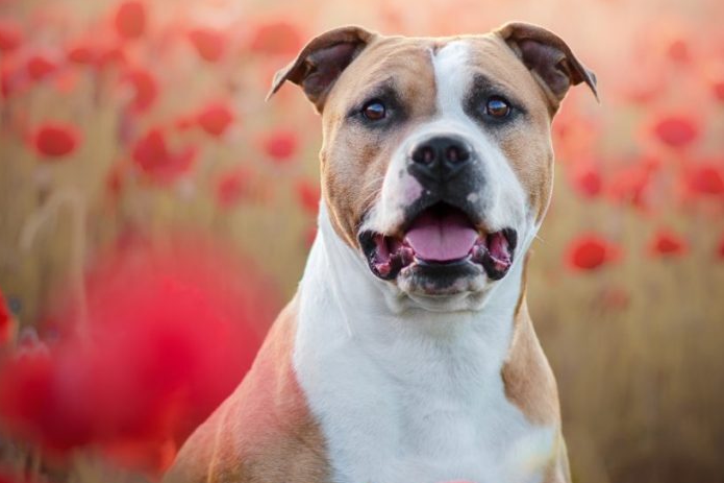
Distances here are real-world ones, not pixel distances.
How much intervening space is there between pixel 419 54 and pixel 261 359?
1.07 meters

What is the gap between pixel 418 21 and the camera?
6.25 m

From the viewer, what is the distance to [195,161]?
4968 mm

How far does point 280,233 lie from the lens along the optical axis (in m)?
5.32

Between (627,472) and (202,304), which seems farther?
(627,472)

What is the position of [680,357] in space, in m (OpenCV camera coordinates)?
(1.47, 0.53, 4.97)

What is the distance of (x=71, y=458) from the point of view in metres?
1.59

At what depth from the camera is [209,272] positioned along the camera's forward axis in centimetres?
385

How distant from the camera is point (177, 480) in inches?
137

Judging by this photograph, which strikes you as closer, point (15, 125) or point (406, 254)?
point (406, 254)

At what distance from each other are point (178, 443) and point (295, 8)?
320 centimetres

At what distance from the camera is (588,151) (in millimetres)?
5331

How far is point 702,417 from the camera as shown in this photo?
4.81 m

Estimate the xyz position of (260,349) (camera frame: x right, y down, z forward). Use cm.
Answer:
(-33, 35, 347)

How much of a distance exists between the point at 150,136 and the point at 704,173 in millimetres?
2326

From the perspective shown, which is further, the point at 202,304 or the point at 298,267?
the point at 298,267

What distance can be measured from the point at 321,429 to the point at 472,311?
0.56m

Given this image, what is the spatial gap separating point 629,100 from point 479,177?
2718mm

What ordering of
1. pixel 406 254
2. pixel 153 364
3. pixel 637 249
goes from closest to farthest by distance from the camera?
pixel 153 364 → pixel 406 254 → pixel 637 249

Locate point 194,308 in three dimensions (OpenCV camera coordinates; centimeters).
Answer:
(-21, 9, 137)

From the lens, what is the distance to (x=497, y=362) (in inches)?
124

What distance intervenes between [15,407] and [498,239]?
73.9 inches

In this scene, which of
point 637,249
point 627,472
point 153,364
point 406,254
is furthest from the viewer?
point 637,249
